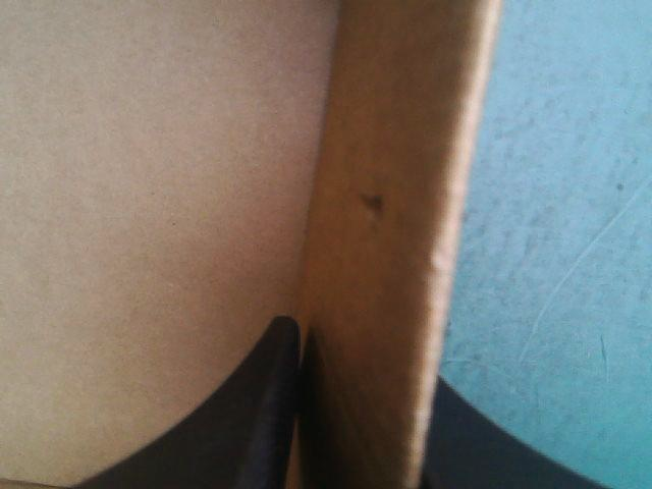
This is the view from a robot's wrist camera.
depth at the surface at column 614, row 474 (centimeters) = 18.1
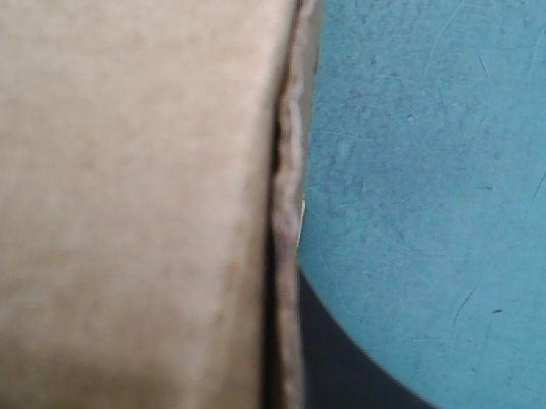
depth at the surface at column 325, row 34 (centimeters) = 27.2
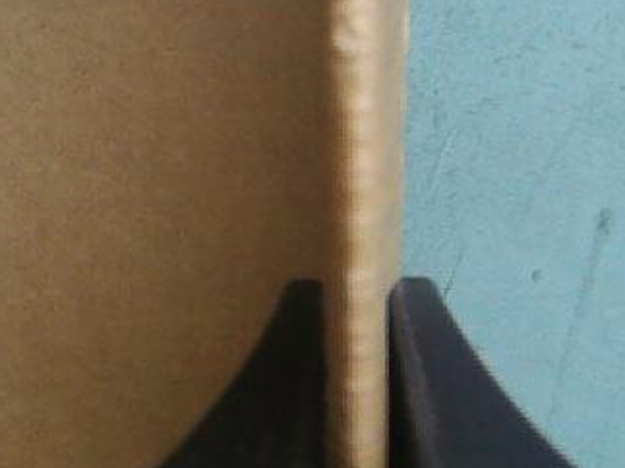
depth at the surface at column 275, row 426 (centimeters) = 8.7
